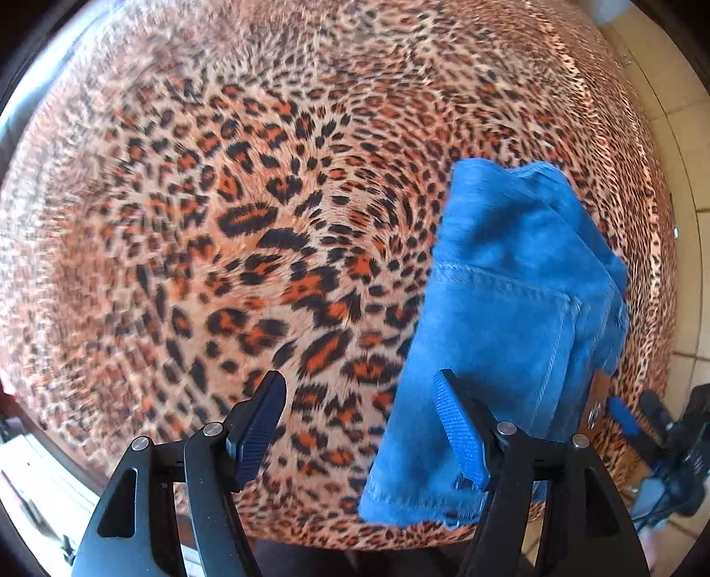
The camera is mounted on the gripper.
<question>please estimate depth for the surface at (347, 306)
Measure in cm. Reply in plain English.</question>
<answer>The surface at (347, 306) sits about 15.1cm away.</answer>
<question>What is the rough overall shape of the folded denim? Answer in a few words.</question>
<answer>Roughly a long rectangle</answer>
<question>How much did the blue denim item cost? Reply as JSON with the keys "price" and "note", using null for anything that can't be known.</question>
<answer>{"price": null, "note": "The photo doesn't show what it cost."}</answer>
<question>whats closer to the camera the surface at (518, 389) or the leopard-print bed at (244, 231)
Reply in plain English.</question>
<answer>The surface at (518, 389) is closest.</answer>
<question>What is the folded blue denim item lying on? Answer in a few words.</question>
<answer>A leopard-print surface</answer>
<question>Compared with the blue denim pants at (502, 337), is the surface at (435, 89) closer to the camera? (Y/N)</question>
<answer>N</answer>
